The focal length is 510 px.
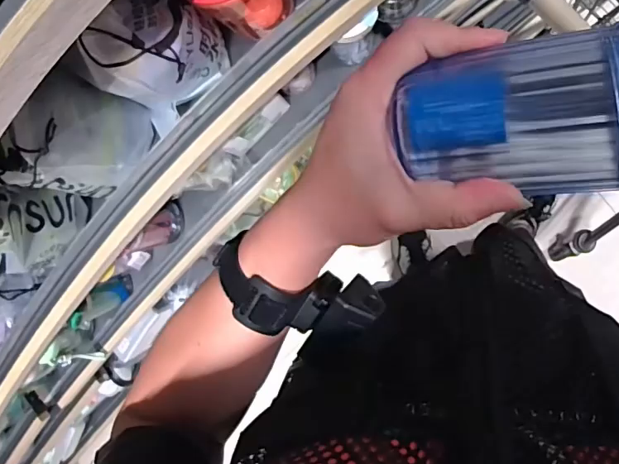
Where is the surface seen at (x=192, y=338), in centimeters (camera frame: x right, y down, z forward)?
(-7.9, 6.9, 32.7)

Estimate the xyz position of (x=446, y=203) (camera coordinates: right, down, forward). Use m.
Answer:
(0.062, -0.013, 0.224)

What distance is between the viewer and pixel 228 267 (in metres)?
0.32

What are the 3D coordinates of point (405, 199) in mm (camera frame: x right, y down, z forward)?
(44, -15, 233)

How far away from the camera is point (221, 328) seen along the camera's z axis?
319 millimetres

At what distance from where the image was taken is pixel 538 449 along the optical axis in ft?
0.70

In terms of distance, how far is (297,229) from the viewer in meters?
0.28

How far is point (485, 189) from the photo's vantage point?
0.22 meters

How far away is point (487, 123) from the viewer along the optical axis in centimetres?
21.7

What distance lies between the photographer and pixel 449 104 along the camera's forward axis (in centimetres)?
22.2

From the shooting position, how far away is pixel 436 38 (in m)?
0.22

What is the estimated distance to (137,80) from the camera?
0.38 metres
